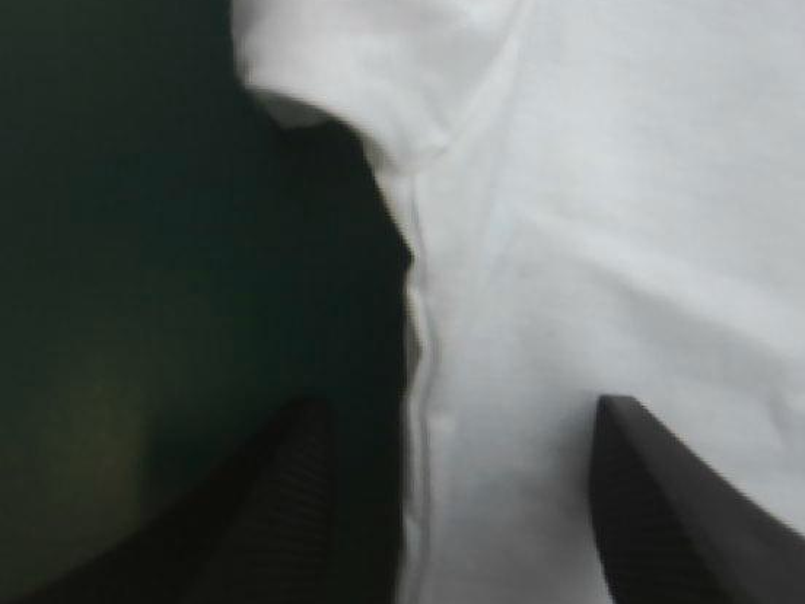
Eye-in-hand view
- I need to line up with the T-shirt @ (649, 155). How far sideways (centimetres)?
- right by 3.4 cm
- Along the approach vector, what's the offset from the TCP to the T-shirt @ (649, 155) (centimetres)?
- 3.1 cm
- Figure out if the end effector must move up or down in its own image frame to point at the T-shirt @ (649, 155).
- up
